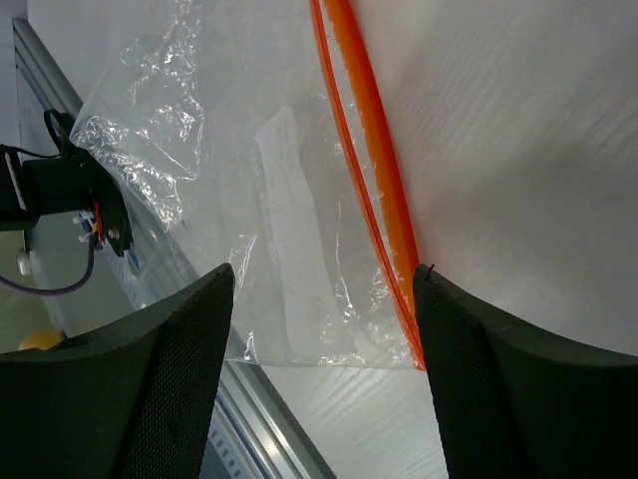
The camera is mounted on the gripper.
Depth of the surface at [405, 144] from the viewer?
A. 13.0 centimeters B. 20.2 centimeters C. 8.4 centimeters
B
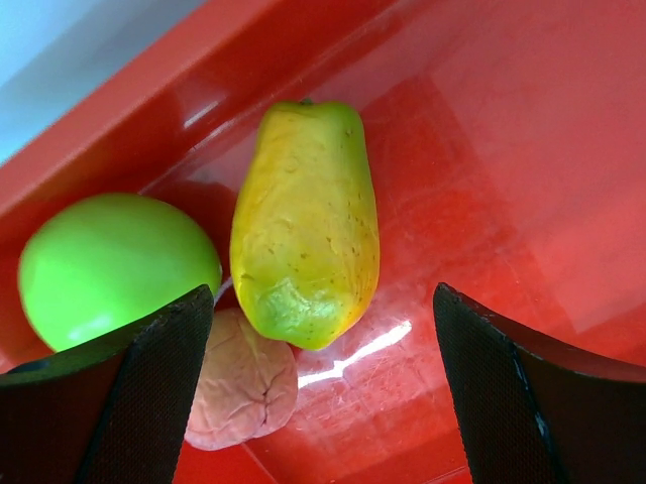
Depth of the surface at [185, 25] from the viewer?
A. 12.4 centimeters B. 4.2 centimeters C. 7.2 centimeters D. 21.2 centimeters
A
